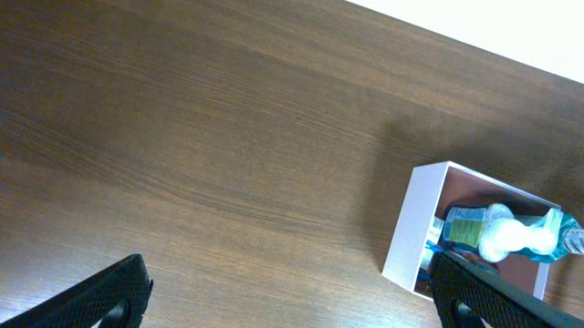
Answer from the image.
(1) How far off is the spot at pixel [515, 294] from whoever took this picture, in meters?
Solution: About 0.07 m from the camera.
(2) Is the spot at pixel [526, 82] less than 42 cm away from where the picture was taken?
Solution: no
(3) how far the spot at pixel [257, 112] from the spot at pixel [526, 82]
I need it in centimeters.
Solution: About 52 cm.
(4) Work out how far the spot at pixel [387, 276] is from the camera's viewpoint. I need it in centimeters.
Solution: Looks like 46 cm.
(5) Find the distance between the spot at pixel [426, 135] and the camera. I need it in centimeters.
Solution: 52 cm or so.
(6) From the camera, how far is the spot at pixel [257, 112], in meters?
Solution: It's 0.49 m away.
